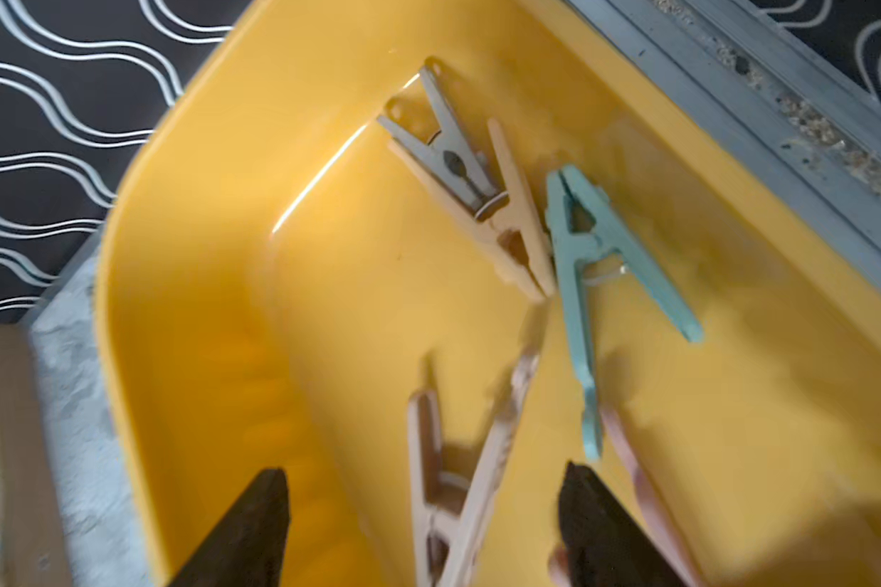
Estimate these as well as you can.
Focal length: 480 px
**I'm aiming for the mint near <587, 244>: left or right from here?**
Looks like right.

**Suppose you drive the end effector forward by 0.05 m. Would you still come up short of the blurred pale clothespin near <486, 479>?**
no

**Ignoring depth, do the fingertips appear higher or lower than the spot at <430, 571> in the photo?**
The fingertips are higher in the photo.

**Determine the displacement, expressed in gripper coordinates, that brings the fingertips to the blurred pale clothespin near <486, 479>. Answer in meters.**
Shift 0.015 m to the right, 0.036 m down and 0.033 m forward.

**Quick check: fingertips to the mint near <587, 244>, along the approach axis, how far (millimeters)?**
I'd say 58 mm.

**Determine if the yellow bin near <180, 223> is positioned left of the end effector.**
yes

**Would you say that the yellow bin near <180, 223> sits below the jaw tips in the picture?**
No.

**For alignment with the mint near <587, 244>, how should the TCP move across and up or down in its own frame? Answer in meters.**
The sideways and vertical offset from the gripper's axis to the mint near <587, 244> is 0.043 m to the right and 0.024 m up.

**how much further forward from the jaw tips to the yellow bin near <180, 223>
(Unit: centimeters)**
Estimated 9.8 cm.

